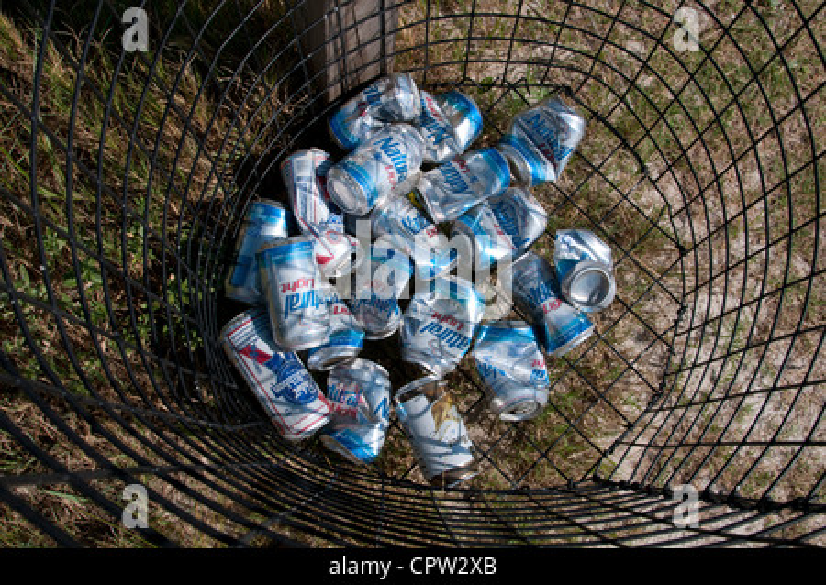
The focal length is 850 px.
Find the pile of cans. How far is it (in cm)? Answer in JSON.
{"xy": [412, 275], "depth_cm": 81.0}
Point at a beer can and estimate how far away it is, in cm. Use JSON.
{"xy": [274, 376], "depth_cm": 73.6}
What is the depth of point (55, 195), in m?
0.808
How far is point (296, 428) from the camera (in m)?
0.739
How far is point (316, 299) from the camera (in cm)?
72.3
